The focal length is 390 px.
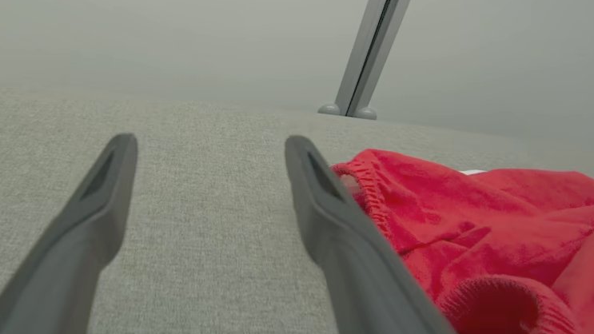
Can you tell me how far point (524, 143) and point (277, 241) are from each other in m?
0.356

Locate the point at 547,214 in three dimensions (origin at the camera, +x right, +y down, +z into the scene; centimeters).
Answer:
(16.0, 2.9, 28.7)

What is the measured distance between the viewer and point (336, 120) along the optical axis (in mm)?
420

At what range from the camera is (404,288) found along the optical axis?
70 mm

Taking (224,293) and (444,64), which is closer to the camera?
(224,293)

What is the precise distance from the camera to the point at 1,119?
0.284 meters

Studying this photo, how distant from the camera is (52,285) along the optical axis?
5.9cm

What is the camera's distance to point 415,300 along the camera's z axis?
0.226 ft

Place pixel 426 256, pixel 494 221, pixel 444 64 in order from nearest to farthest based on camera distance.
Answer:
pixel 426 256, pixel 494 221, pixel 444 64

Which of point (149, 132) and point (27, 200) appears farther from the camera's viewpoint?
point (149, 132)

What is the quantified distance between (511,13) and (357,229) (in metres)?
0.747

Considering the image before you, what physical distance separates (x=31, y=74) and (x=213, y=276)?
0.608 m

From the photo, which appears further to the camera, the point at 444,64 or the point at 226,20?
the point at 444,64

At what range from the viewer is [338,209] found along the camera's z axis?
0.274 feet

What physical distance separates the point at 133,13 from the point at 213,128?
366 millimetres

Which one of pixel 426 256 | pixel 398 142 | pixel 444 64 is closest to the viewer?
pixel 426 256

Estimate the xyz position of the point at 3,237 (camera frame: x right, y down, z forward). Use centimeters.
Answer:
(-16.0, 4.1, 19.3)

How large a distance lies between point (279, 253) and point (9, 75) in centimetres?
63.9

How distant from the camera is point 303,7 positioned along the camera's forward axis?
0.616 meters

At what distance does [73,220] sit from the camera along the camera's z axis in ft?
0.229

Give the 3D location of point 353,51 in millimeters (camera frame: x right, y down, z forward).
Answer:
(97, -200, 681)

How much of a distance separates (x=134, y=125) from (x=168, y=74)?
36.0cm

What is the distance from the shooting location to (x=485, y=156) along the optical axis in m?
0.415
